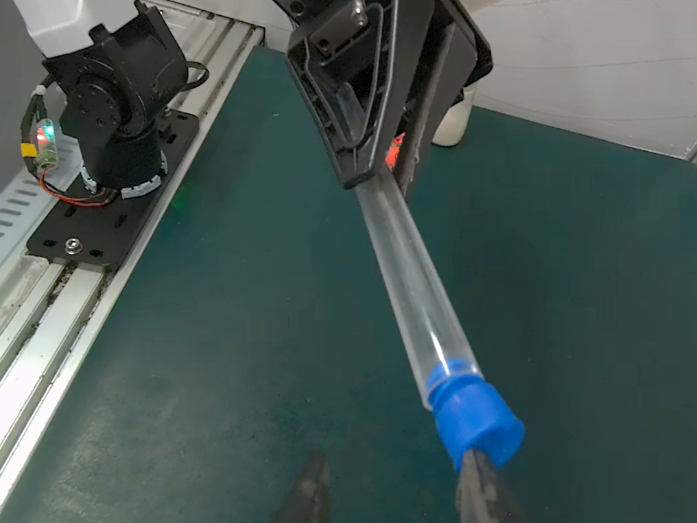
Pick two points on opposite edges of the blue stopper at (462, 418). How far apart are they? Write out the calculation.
Actual span: about 1.5 cm
Endpoints: (437, 432), (502, 399)
Span in pixels = sqrt((502 - 437)^2 + (432 - 399)^2) = 73 px
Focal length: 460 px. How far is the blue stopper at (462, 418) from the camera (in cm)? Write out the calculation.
Depth = focal length * actual span / span in pixels = 460 * 1.5 / 73 = 9.5 cm
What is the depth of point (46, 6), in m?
0.314
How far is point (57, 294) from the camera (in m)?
0.368
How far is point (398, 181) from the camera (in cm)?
17.1
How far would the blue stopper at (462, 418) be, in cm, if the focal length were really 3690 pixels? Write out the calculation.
Depth = focal length * actual span / span in pixels = 3690 * 1.5 / 73 = 75.8 cm
